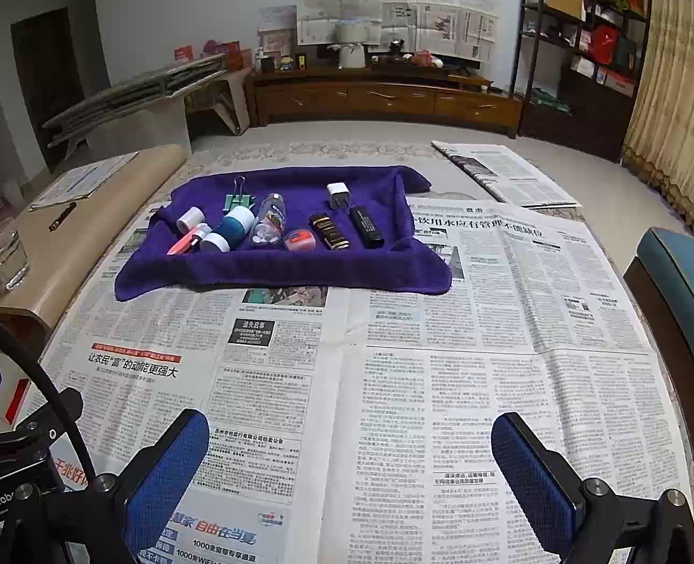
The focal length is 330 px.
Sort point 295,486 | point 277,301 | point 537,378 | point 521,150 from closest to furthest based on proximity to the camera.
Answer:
point 295,486 < point 537,378 < point 277,301 < point 521,150

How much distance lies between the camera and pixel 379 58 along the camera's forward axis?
178.6 cm

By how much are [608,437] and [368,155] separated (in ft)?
1.93

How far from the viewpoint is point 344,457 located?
0.22 metres

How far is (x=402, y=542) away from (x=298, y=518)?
7.6 cm

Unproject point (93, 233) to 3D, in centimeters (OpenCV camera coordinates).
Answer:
(-40.0, -8.9, 41.1)

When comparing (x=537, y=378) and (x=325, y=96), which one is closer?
(x=537, y=378)

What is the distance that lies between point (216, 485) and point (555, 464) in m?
0.23

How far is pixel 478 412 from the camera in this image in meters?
0.24

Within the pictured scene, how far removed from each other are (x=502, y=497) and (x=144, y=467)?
240mm

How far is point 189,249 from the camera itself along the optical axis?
401mm

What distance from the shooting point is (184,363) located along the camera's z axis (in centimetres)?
28.4

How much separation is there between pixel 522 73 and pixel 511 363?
8.690ft

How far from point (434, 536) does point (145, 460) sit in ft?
0.67

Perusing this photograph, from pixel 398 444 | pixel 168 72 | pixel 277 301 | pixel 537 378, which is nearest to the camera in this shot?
pixel 398 444

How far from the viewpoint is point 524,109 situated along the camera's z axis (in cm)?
187.7

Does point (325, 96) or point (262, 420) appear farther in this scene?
point (325, 96)

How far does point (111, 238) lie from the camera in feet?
1.46

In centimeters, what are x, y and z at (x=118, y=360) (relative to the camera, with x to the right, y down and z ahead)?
(-24.2, 7.6, 28.5)

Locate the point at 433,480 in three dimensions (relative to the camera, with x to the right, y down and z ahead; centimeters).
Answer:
(6.4, 14.4, 20.6)

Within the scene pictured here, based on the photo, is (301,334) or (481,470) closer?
(481,470)

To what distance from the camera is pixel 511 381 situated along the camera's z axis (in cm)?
26.3

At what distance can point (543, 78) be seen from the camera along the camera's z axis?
193.2 centimetres
